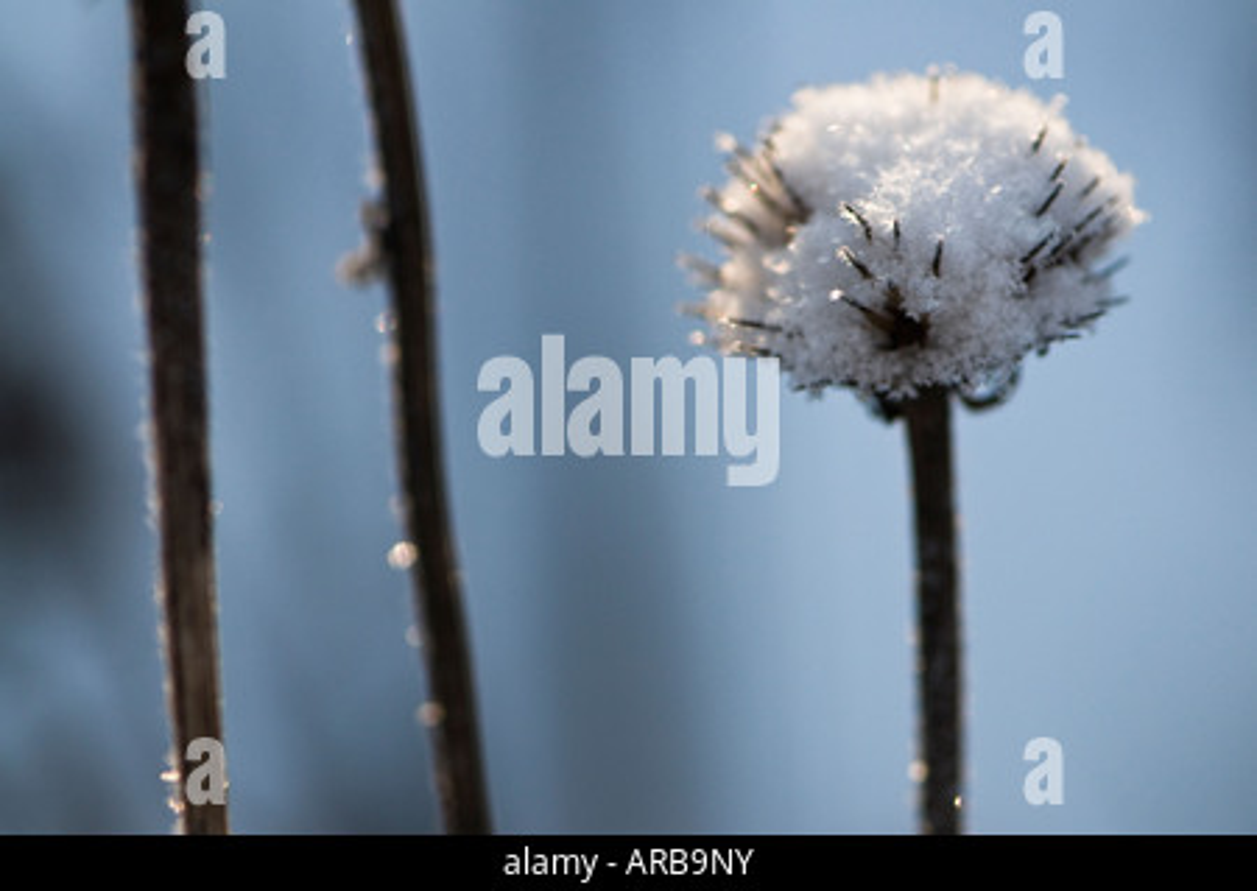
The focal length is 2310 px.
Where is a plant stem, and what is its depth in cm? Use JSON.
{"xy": [937, 613], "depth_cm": 15.7}
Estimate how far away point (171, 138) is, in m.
0.147
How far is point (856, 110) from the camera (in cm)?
16.8
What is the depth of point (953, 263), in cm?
15.8
